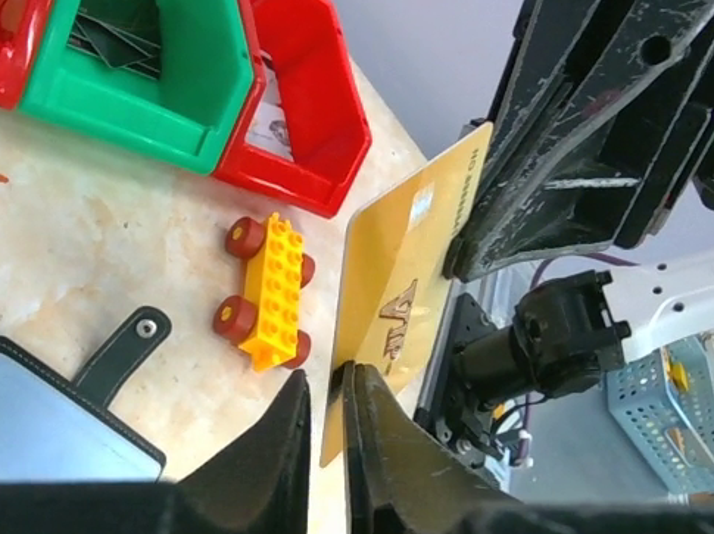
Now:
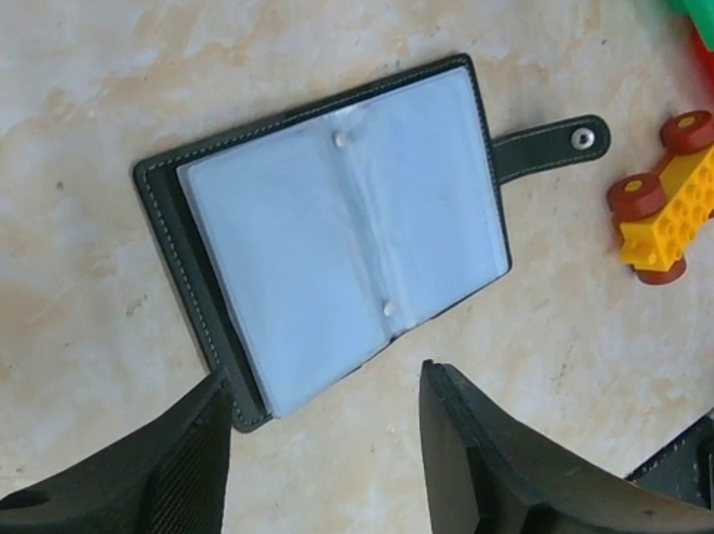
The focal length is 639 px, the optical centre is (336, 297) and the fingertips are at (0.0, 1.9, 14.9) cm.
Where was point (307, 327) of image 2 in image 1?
out of view
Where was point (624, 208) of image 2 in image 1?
[232, 333]
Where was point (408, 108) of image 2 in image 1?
out of view
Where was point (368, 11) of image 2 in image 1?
out of view
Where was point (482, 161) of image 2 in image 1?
[74, 408]
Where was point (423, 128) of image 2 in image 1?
out of view
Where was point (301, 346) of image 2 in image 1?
out of view
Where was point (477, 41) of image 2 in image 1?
[3, 315]
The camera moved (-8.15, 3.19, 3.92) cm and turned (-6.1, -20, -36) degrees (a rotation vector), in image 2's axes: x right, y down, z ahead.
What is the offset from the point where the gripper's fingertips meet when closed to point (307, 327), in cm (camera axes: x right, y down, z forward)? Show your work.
Same point in image 1: out of view, so can't triangulate
Depth by eye ≈ 23.7 cm
Right of the camera = (x - centre x) * depth / focal length = (307 - 336) * 23.7 / 639 = -1.1 cm
Down from the camera = (y - centre y) * depth / focal length = (327 - 297) * 23.7 / 639 = 1.1 cm
From the fingertips = (right, down, depth) - fingertips = (-1.1, 1.1, 23.7) - (0.0, 1.9, 14.9) = (-1.1, -0.8, 8.8) cm
Is that point where the fingertips would close? no
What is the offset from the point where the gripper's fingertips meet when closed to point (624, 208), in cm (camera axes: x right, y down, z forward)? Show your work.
Same point in image 1: (232, 333)
Lens distortion: small
With the camera's turn undone = (232, 333) rotated by (6.1, 20, 36) degrees = (463, 269)
Parallax in x = 463 - 624 = -161 px
Pixels from centre = 463 - 336 = 127 px
Depth = (focal length * move right - pixels from centre * move ahead) / parallax = (639 * (-8.15) - 127 * 3.92) / (-161) = (-5207.85 - 497.84) / (-161) = -5705.69 / (-161) = 35.4 cm
Right of the camera ≈ 16.2 cm
Down from the camera ≈ -5.0 cm
From the fingertips = (right, down, depth) - fingertips = (16.2, -5.0, 35.4) - (0.0, 1.9, 14.9) = (16.2, -6.9, 20.5) cm
Is that point where the fingertips would close? no
